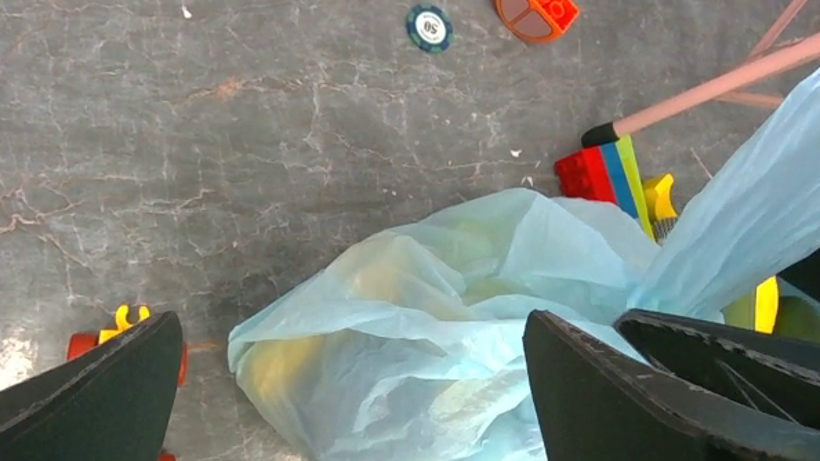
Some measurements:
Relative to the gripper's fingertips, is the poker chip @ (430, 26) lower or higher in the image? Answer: Higher
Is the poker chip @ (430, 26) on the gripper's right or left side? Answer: Right
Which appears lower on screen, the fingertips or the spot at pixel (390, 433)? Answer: The spot at pixel (390, 433)
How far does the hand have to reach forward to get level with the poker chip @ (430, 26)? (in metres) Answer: About 0.349 metres
